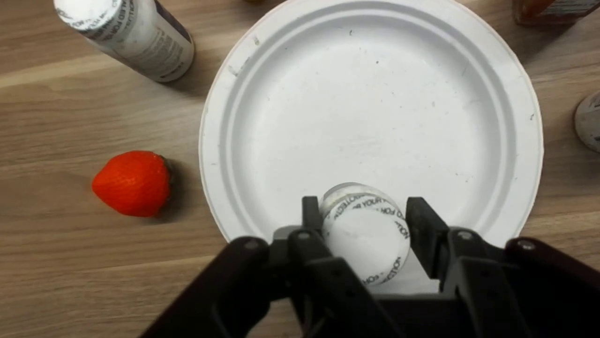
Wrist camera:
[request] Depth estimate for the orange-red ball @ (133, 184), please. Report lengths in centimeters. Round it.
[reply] 22
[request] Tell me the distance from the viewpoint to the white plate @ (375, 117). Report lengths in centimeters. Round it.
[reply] 24
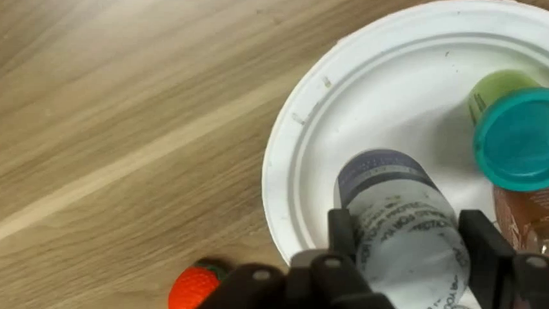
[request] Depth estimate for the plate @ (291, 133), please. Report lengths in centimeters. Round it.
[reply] 26
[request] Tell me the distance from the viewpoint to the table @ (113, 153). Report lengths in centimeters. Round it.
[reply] 31
